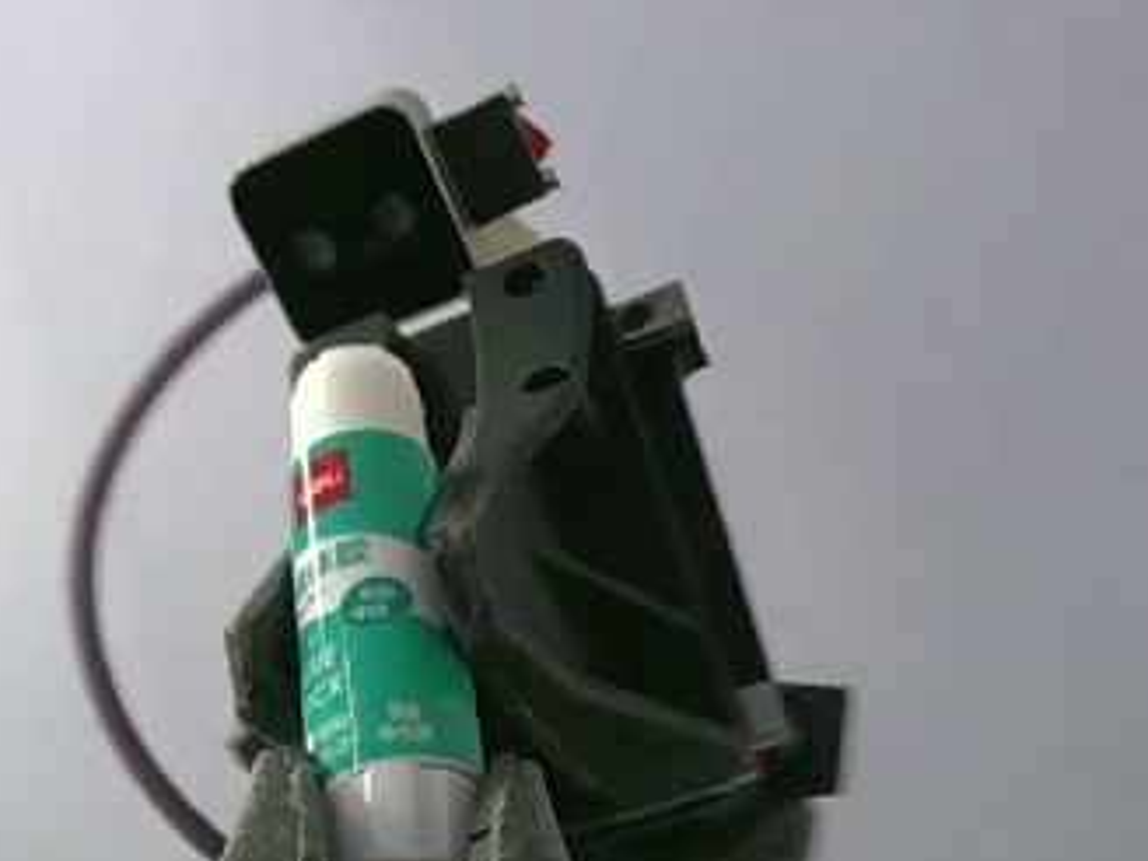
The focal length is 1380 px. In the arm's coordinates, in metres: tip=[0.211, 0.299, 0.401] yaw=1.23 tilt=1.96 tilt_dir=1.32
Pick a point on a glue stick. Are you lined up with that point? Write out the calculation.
Glue stick: at (386, 684)
Where the gripper would land if lowered vertically: (442, 798)
Gap right in the image: about 0.010 m (measured in the arm's xy plane; from this camera angle, the point appears left of the landing spot)
Gap up in the image: about -0.003 m
Image right, in the arm's axes = (cos(yaw), sin(yaw)) = (cos(1.23), sin(1.23)) = (0.334, 0.942)
Image up, in the arm's axes = (-sin(yaw), cos(yaw)) = (-0.942, 0.334)
Move = gap right * image right + gap up * image up = 0.010 * (0.334, 0.942) + (-0.003) * (-0.942, 0.334) = (0.006, 0.008) m
Target = tip + move = (0.211, 0.299) + (0.006, 0.008) = (0.217, 0.307) m
Distance to move = sqrt(0.006^2 + 0.008^2) = 0.010 m
Lined up (within 0.02 m)? 0.010 < 0.02, so yes
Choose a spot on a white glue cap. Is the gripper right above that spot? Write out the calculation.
White glue cap: at (355, 386)
Where the gripper would land if lowered vertically: (442, 798)
Gap right in the image: about 0.065 m (measured in the arm's xy plane; from this camera angle, the point appears left of the landing spot)
Gap up in the image: about 0.015 m
Image right, in the arm's axes = (cos(yaw), sin(yaw)) = (cos(1.23), sin(1.23)) = (0.334, 0.942)
Image up, in the arm's axes = (-sin(yaw), cos(yaw)) = (-0.942, 0.334)
Move = gap right * image right + gap up * image up = 0.065 * (0.334, 0.942) + 0.015 * (-0.942, 0.334) = (0.008, 0.066) m
Target = tip + move = (0.211, 0.299) + (0.008, 0.066) = (0.219, 0.365) m
Distance to move = sqrt(0.008^2 + 0.066^2) = 0.066 m
Lined up (within 0.02 m)? 0.066 >= 0.02, so no
